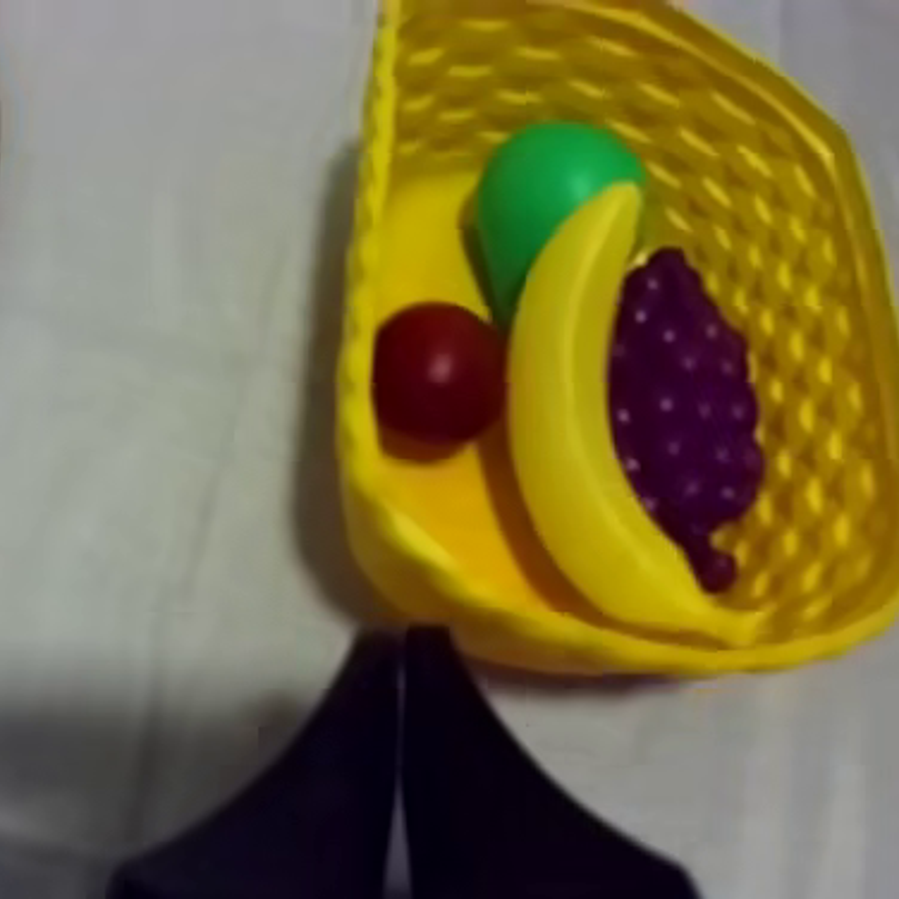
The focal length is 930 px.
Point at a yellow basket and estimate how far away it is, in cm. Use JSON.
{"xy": [486, 68], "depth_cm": 30.1}
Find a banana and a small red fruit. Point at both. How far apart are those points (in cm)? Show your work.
Banana: at (615, 553), depth ≈ 26.7 cm
Small red fruit: at (441, 350), depth ≈ 27.7 cm
Difference across the image ≈ 7.9 cm
Depth difference = 27.7 − 26.7 = 1.0 cm
Straight-line distance = √(difference across the image² + depth difference²) = √(7.9² + 1.0²) = 8.0 cm
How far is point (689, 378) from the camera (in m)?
0.30
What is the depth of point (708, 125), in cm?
32.1
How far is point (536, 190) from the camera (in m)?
0.30
